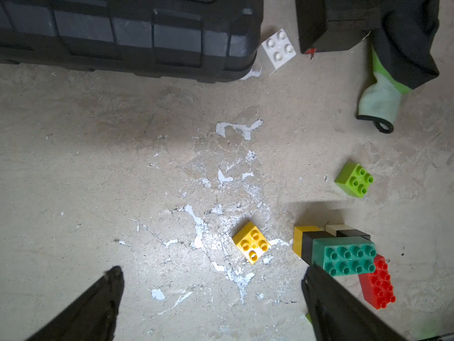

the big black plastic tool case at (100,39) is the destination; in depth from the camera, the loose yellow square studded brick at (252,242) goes closer
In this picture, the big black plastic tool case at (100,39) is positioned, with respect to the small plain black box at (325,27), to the left.
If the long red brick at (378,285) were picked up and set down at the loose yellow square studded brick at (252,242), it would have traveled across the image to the left.
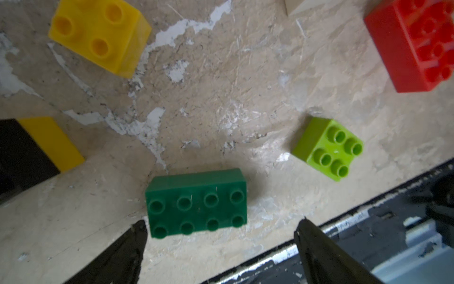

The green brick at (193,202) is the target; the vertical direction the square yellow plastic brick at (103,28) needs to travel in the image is down.
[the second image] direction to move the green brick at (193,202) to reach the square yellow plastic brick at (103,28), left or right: left
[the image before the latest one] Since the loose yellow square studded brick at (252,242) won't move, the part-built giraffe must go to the left in the image to meet it.
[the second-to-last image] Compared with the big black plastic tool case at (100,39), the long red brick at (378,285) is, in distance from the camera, farther.
